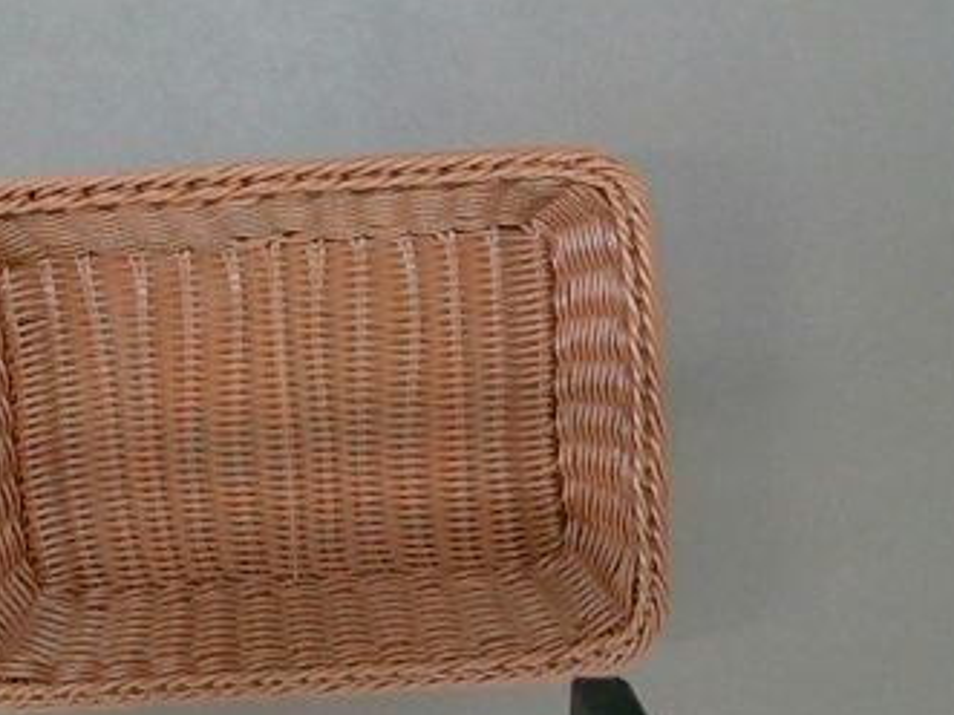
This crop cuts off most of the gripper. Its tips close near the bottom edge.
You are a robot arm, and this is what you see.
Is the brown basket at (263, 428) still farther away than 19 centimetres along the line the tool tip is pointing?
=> Yep
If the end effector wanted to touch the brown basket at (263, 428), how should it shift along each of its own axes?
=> 1.6 centimetres to the left, then 4.6 centimetres down, then 39.1 centimetres forward
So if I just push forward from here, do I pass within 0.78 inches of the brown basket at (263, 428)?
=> Nope
